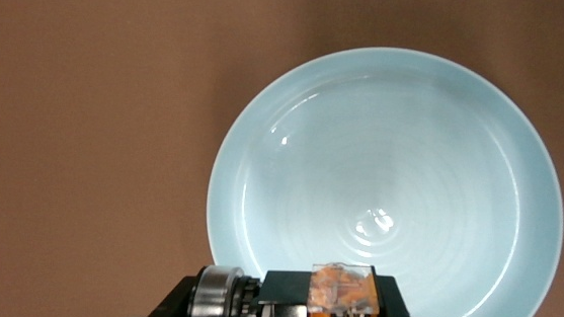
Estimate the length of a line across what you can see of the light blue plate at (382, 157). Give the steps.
Physical size ≈ 17.7 cm
Edges: (231, 128), (561, 238)
Apparent size = √((561 − 231)² + (238 − 128)²) = 348 px
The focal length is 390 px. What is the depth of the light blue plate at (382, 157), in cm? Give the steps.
Distance from the camera = focal length × physical size ÷ apparent size = 390 × 17.7 ÷ 348 = 19.8 cm
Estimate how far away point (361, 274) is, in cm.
14.1
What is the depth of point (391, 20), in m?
0.21
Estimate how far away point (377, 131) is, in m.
0.21
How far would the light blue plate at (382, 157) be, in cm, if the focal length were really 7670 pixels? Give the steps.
Distance from the camera = focal length × physical size ÷ apparent size = 7670 × 17.7 ÷ 348 = 390.1 cm
